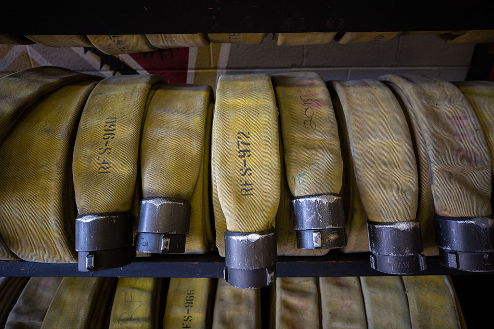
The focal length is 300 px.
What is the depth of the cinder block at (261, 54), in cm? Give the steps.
Edges: (229, 53), (304, 50)
Physical size ~ 35.6 cm
Apparent size = sqrt((304 - 229)**2 + (53 - 50)**2) = 75 px
Depth = focal length * physical size / apparent size = 300 * 35.6 / 75 = 142.4 cm
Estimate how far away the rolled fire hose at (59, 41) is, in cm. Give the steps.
Edges: (31, 40), (89, 40)
Physical size ~ 14.5 cm
Apparent size = 89 - 31 = 58 px
Depth = focal length * physical size / apparent size = 300 * 14.5 / 58 = 75.0 cm
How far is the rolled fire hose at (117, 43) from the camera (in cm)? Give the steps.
Edges: (87, 36), (156, 49)
Physical size ~ 18.0 cm
Apparent size = sqrt((156 - 87)**2 + (49 - 36)**2) = 70 px
Depth = focal length * physical size / apparent size = 300 * 18.0 / 70 = 77.1 cm
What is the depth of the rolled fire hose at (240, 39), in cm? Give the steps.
Edges: (207, 38), (264, 38)
Physical size ~ 14.5 cm
Apparent size = 264 - 207 = 57 px
Depth = focal length * physical size / apparent size = 300 * 14.5 / 57 = 76.3 cm
